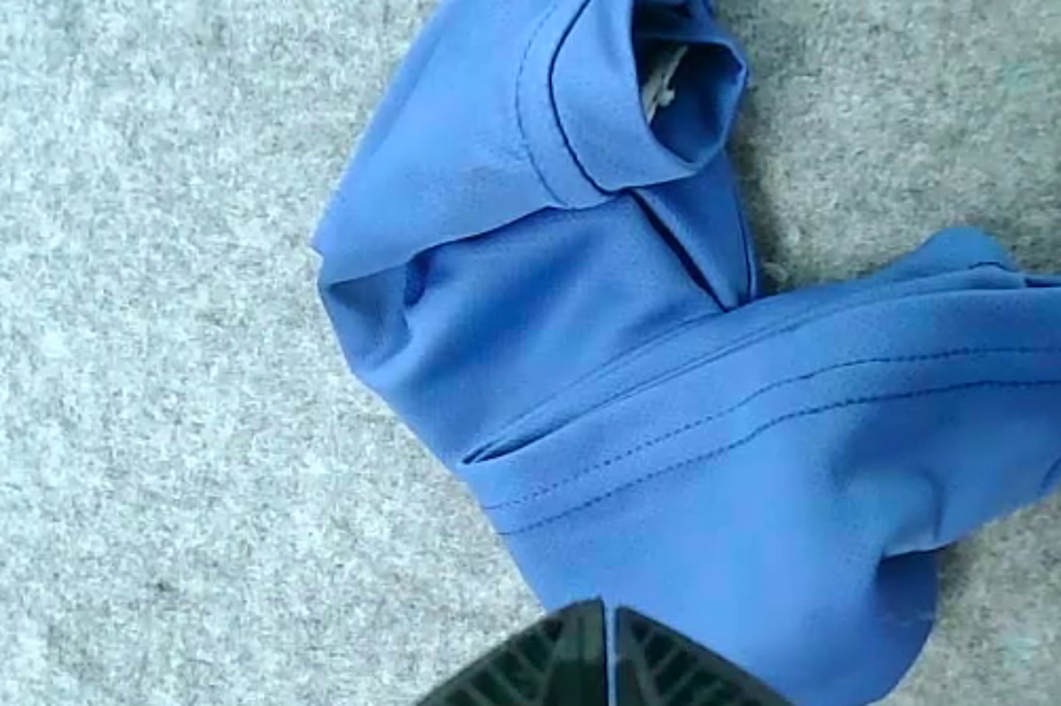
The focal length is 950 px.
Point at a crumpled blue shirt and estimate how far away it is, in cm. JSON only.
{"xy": [787, 487], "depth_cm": 17.9}
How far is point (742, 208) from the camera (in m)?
0.213
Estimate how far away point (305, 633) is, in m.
0.273
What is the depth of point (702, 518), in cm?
19.8
